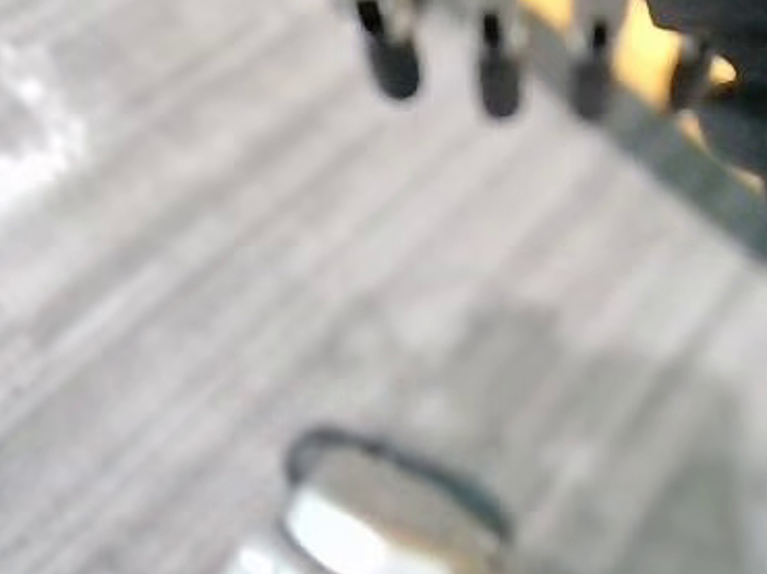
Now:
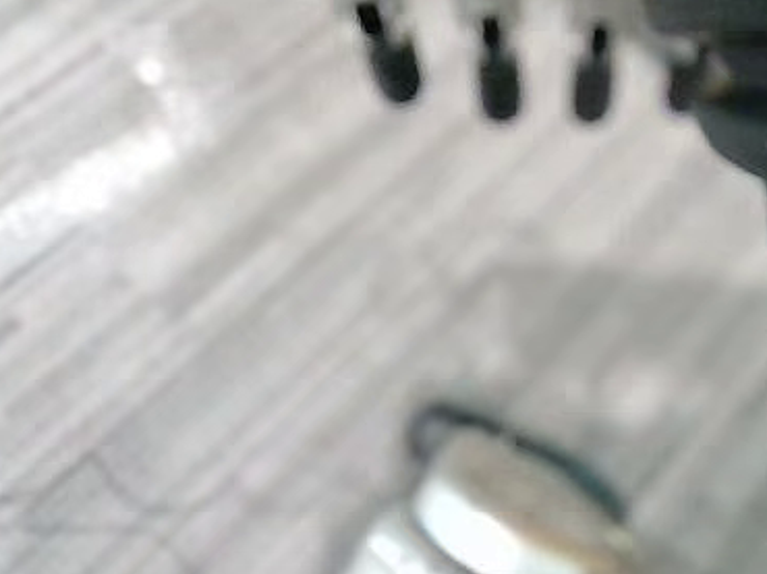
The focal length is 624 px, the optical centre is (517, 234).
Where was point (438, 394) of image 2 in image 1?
[320, 422]
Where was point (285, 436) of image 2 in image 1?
[158, 464]
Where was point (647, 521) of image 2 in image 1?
[534, 535]
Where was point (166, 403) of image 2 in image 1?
[31, 434]
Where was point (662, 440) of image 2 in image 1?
[544, 452]
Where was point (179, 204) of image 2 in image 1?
[53, 228]
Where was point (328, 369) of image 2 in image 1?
[207, 394]
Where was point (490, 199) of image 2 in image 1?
[380, 220]
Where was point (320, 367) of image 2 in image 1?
[198, 392]
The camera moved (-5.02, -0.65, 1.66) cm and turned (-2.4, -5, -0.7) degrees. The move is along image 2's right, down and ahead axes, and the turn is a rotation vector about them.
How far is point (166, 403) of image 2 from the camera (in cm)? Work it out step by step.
Match in image 1: (31, 434)
Lens distortion: small
Corrected for the turn = (31, 434) rotated by (2.4, 5, 0.7) degrees = (116, 389)
Disparity in x = 116 - 166 = -50 px
Pixels from centre = 116 - 517 = -401 px
Depth = (focal length × move right - pixels from centre × move ahead) / disparity = (624 × (-5.02) - (-401) × 1.66) / (-50) = (-3132.48 - (-665.66)) / (-50) = -2466.82 / (-50) = 49.3 cm
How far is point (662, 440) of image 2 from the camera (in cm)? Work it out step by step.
Match in image 1: (544, 452)
Lens distortion: small
Corrected for the turn = (544, 452) rotated by (2.4, 5, 0.7) degrees = (596, 425)
Disparity in x = 596 - 662 = -66 px
Pixels from centre = 596 - 517 = 79 px
Depth = (focal length × move right - pixels from centre × move ahead) / disparity = (624 × (-5.02) - 79 × 1.66) / (-66) = (-3132.48 - 131.14) / (-66) = -3263.62 / (-66) = 49.4 cm
